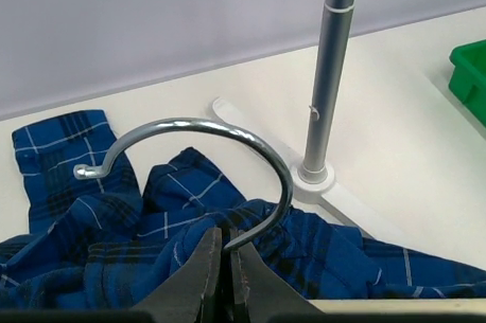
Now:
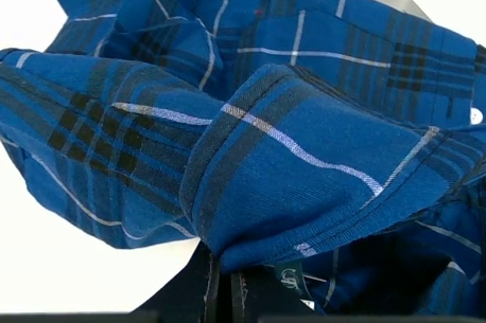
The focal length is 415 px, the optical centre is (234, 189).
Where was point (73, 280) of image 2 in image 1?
out of view
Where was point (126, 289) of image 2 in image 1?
out of view
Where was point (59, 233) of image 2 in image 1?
out of view
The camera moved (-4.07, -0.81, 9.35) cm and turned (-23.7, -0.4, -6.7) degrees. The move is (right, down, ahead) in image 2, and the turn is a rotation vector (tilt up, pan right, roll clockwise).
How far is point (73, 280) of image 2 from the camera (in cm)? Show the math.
Match in image 1: out of view, so can't triangulate
Depth by eye ≈ 33.9 cm
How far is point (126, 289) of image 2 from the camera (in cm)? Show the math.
Match in image 1: out of view, so can't triangulate
Depth by eye ≈ 33.7 cm
